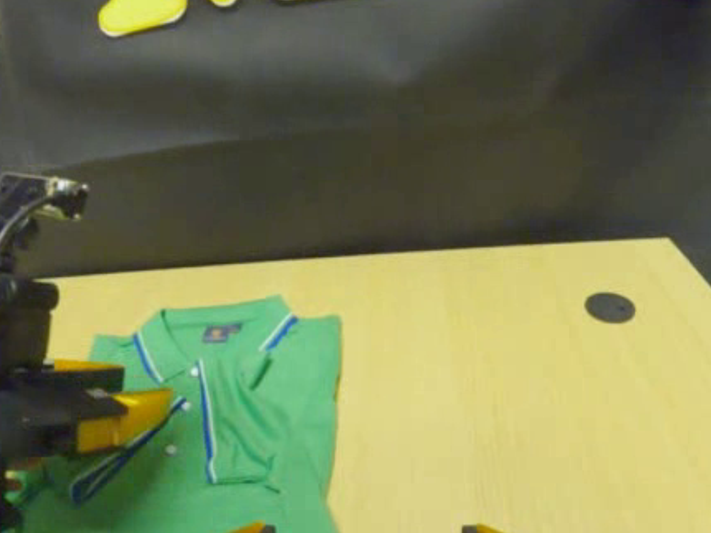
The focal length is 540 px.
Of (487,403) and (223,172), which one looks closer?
(487,403)

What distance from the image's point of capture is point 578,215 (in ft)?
2.08

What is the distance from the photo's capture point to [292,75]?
536 mm

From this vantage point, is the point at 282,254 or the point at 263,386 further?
the point at 282,254

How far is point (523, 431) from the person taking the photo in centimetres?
39.1

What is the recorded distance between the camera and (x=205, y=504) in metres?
0.35

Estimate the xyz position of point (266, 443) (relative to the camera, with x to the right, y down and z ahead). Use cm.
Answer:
(-7.1, 15.7, 39.4)

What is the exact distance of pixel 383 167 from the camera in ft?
1.98

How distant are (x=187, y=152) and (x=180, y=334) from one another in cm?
23.9

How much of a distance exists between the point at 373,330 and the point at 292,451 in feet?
0.60

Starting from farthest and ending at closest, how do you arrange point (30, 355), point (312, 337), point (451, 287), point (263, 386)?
point (451, 287) → point (312, 337) → point (263, 386) → point (30, 355)

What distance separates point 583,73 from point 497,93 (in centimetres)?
10.2

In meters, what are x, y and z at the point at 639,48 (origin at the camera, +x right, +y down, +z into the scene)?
(0.310, -0.281, 0.485)

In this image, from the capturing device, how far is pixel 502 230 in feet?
2.14

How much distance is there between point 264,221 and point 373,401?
313 millimetres

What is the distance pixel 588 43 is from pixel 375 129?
0.860 ft

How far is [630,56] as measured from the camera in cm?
49.3

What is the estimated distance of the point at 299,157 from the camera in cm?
59.6

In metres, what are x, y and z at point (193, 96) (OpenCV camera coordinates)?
(-0.182, -0.218, 0.553)

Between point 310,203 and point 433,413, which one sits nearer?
point 433,413

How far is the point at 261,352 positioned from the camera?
1.629 ft

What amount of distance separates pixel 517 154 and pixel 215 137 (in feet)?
1.14

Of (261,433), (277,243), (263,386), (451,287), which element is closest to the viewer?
(261,433)
